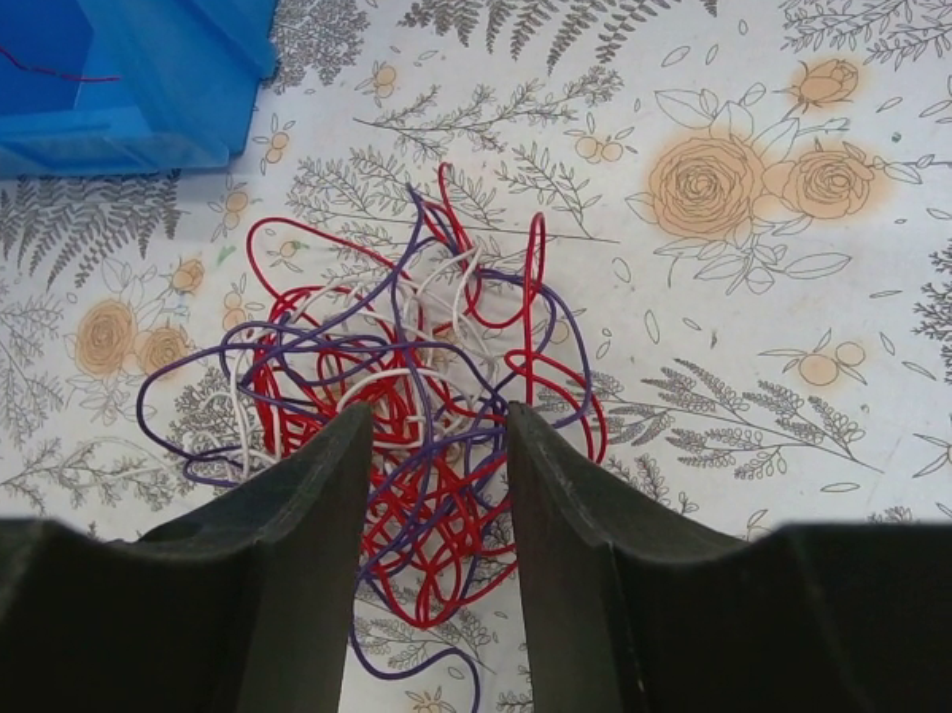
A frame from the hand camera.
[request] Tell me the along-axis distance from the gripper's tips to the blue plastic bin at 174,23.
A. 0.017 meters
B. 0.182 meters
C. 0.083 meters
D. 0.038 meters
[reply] B
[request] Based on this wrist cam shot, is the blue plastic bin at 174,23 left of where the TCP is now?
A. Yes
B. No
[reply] A
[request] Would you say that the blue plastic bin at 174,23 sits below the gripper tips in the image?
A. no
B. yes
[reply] A
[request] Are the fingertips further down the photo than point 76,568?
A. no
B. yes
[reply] A
